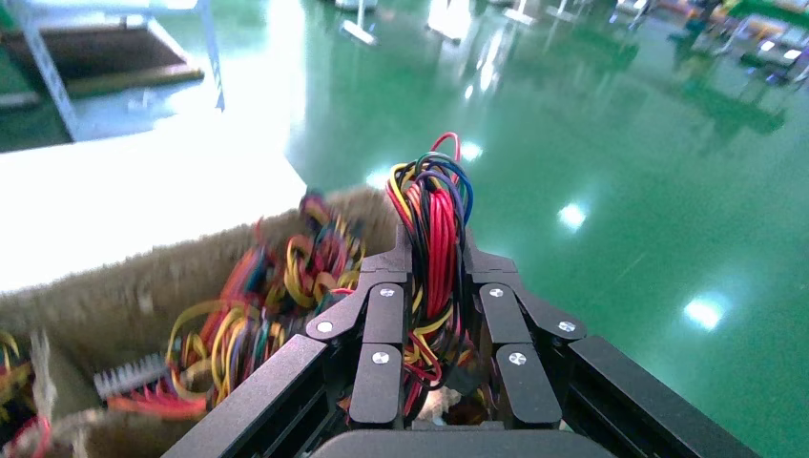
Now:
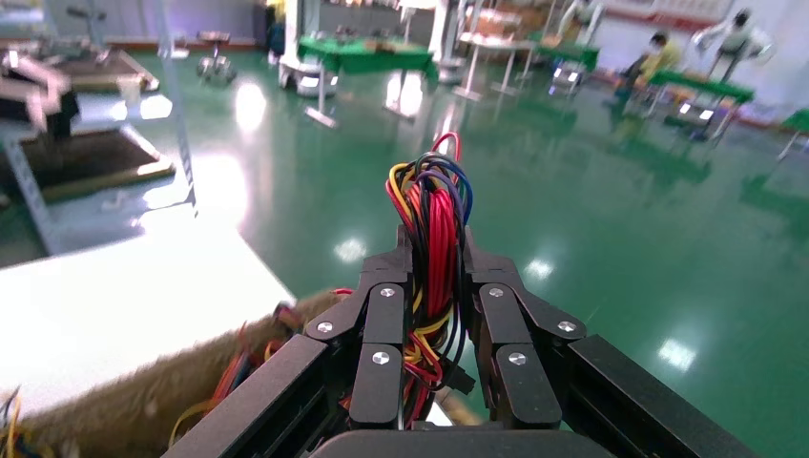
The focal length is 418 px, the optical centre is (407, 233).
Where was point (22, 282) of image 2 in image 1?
[33, 167]
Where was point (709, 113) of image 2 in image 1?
[796, 52]
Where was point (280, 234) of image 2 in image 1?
[310, 153]
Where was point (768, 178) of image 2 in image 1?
out of view
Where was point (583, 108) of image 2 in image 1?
[646, 41]
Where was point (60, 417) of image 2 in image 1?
[29, 302]
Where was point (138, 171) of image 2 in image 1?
[165, 71]
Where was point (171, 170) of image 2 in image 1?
[199, 73]
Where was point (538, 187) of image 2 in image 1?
[589, 124]
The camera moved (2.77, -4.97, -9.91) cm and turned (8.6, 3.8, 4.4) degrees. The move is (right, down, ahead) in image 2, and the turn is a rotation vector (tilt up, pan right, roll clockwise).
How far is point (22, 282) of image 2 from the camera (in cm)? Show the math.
In image 1: (33, 167)
Lens distortion: small
With the camera's turn undone = (33, 167) rotated by (-8.6, -3.8, -4.4) degrees = (-19, 260)
Parallax in x = -19 - 22 = -41 px
Pixels from centre = -19 - 407 = -426 px
Depth = (focal length * move right - pixels from centre * move ahead) / parallax = (418 * 2.77 - (-426) * (-9.91)) / (-41) = (1157.86 - 4221.66) / (-41) = -3063.8 / (-41) = 74.7 cm
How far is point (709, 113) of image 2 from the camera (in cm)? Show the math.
In image 1: (796, 52)
Lens distortion: small
With the camera's turn undone = (796, 52) rotated by (-8.6, -3.8, -4.4) degrees = (718, 105)
Parallax in x = 718 - 709 = 9 px, too small to triangulate
Depth by eye ≈ 494.0 cm
